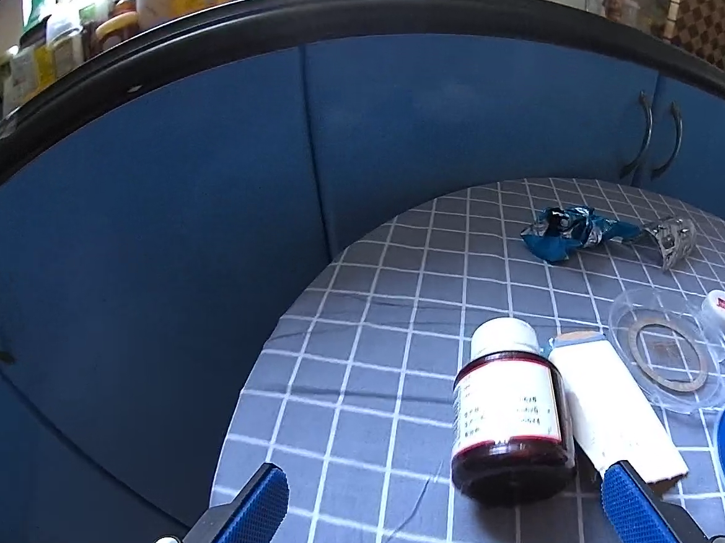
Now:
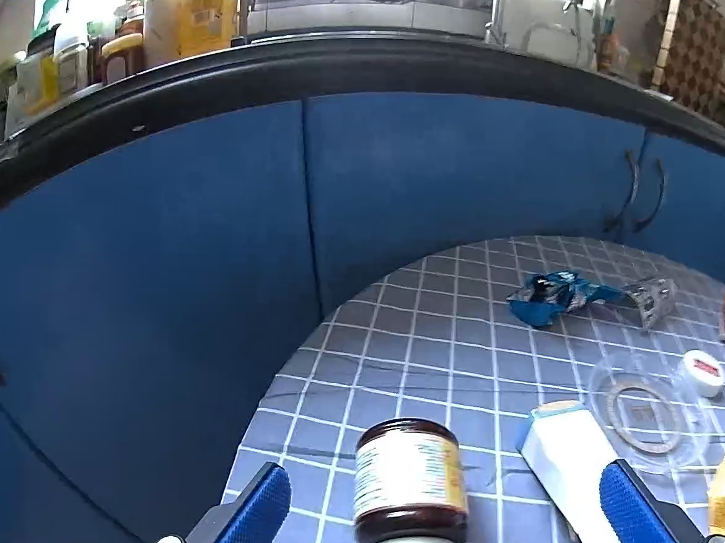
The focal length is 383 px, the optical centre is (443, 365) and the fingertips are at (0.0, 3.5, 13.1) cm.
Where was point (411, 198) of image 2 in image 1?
[419, 140]
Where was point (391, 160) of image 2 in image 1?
[397, 106]
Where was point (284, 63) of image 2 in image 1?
[281, 12]
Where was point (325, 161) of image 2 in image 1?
[328, 108]
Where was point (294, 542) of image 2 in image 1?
[295, 486]
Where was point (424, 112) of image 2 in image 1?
[428, 54]
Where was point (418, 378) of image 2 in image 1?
[429, 313]
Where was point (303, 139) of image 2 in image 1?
[304, 86]
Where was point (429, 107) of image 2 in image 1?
[433, 49]
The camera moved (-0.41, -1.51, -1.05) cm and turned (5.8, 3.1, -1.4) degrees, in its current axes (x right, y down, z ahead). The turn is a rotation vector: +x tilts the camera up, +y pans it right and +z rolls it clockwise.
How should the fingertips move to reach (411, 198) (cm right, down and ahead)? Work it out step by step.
Same point in image 1: (419, 140)
Lens distortion: too large to triangulate
Estimated depth: about 28.7 cm
Right of the camera: about -2.6 cm
Down from the camera: about -13.4 cm
From the fingertips = (right, down, depth) - fingertips = (-2.6, -13.4, 28.7) - (0.0, 3.5, 13.1) = (-2.6, -16.9, 15.6) cm
If I closed now, would that point be between the fingertips? no
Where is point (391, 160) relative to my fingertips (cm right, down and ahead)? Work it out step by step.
Same point in image 1: (397, 106)
Lens distortion: too large to triangulate
Estimated depth: about 25.6 cm
Right of the camera: about -3.9 cm
Down from the camera: about -15.3 cm
From the fingertips = (right, down, depth) - fingertips = (-3.9, -15.3, 25.6) - (0.0, 3.5, 13.1) = (-3.9, -18.8, 12.5) cm
If I closed now, would that point be between the fingertips? no
